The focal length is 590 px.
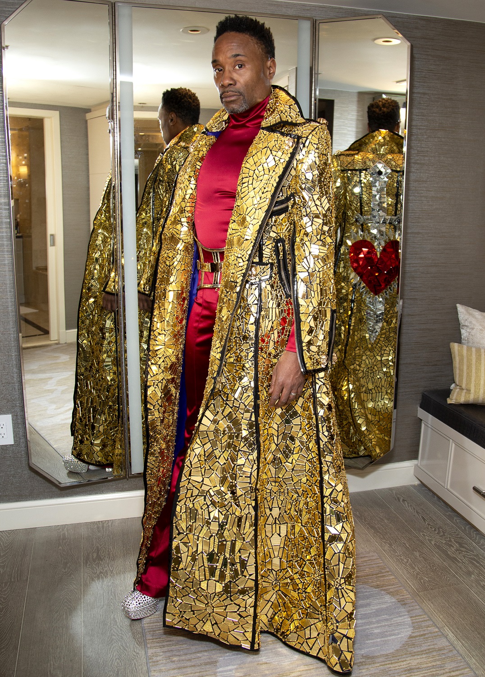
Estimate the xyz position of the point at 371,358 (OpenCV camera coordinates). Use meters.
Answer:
(0.55, 0.08, 2.52)

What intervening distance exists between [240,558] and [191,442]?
13.9 inches

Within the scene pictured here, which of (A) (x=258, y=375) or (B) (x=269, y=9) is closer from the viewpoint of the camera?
(A) (x=258, y=375)

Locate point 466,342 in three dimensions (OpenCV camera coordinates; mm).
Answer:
(1019, 19, 2688)

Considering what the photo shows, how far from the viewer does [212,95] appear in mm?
2162

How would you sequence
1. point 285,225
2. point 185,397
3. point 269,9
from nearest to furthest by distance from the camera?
point 285,225 < point 185,397 < point 269,9

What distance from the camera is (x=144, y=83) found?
2.14 m

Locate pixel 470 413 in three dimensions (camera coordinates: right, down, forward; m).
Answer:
(0.96, 0.32, 2.49)

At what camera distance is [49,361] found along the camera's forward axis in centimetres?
226

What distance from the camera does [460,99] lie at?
2555 mm

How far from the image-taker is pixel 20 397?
2.35 metres

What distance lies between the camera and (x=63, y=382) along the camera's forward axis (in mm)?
2285

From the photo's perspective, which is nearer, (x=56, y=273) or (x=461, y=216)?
(x=56, y=273)

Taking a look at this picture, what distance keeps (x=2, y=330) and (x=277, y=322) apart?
3.92 feet

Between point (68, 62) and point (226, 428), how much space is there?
1412 mm

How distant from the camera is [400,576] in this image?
219 cm

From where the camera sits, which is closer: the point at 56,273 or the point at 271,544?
the point at 271,544

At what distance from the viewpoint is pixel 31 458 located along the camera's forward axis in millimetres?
2357

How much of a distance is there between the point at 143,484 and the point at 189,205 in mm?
1332

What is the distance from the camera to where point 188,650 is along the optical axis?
6.05ft

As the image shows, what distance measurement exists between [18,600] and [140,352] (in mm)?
979

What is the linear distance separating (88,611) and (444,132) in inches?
92.5

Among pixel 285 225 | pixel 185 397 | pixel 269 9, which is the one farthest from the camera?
pixel 269 9
